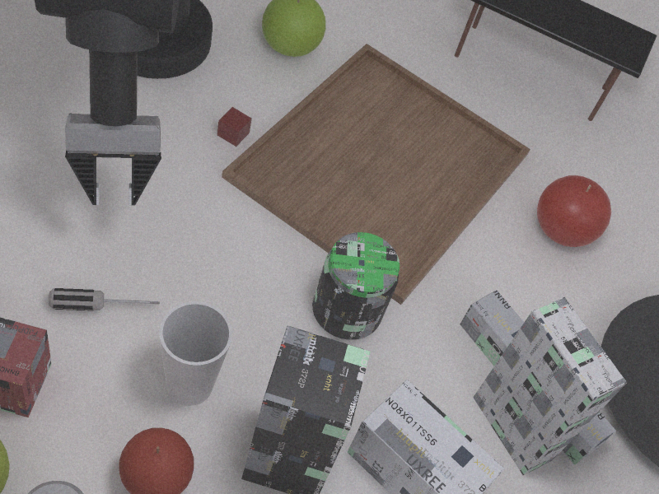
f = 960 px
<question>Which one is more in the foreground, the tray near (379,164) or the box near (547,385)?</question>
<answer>The box.</answer>
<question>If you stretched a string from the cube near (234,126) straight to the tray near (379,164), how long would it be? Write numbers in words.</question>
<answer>One hundred eighty millimetres.</answer>
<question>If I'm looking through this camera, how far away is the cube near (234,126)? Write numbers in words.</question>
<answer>One thousand one hundred twenty-three millimetres.</answer>
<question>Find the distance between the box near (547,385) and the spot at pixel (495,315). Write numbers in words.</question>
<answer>One hundred fifty-one millimetres.</answer>
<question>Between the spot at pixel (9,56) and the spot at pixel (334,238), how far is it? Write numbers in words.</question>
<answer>Four hundred fifty-four millimetres.</answer>
